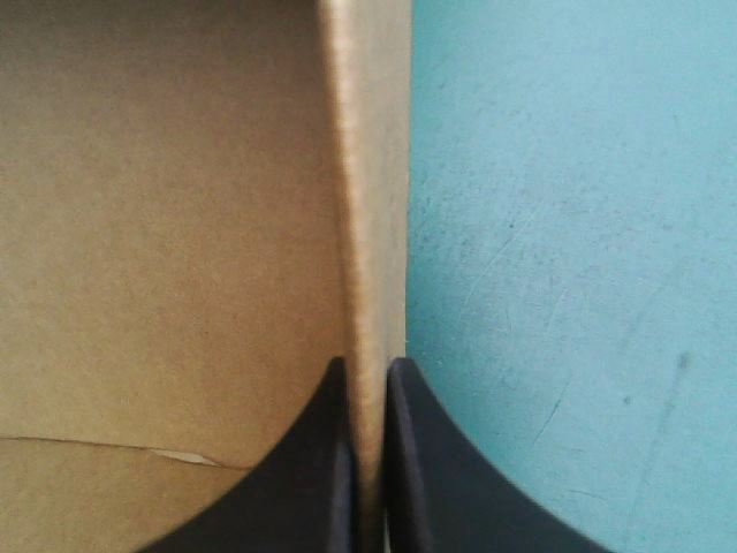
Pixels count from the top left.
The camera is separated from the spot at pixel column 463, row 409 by 330 millimetres.
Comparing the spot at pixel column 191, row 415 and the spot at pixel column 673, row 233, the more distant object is the spot at pixel column 673, row 233.
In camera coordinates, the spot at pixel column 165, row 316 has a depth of 209 millimetres.
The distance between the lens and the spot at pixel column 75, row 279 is 212 millimetres.
